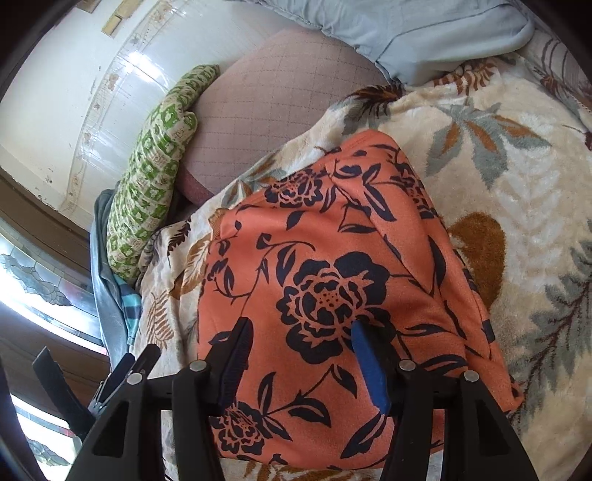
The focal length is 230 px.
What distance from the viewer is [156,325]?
1.262 feet

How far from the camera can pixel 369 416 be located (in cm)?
8.9

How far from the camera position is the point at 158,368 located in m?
0.316

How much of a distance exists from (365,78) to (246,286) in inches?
14.83

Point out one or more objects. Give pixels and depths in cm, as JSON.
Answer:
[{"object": "garment", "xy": [333, 259], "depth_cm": 13.2}]

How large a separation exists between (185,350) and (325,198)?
282mm

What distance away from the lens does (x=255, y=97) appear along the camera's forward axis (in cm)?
33.0

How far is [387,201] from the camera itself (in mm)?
124

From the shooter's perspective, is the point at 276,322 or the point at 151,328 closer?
the point at 276,322

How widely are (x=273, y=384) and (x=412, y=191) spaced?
0.512 ft

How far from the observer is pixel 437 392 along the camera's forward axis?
0.062 m

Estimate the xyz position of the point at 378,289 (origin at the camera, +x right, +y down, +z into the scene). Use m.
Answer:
(0.041, 0.015, 0.114)

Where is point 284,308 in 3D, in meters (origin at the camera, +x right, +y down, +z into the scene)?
(-0.010, 0.031, 0.147)

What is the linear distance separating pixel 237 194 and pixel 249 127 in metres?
0.136

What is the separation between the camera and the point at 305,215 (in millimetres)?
168

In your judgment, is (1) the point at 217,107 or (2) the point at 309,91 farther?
(1) the point at 217,107

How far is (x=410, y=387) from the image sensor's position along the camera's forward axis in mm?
62

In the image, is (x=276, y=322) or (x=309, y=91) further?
(x=309, y=91)
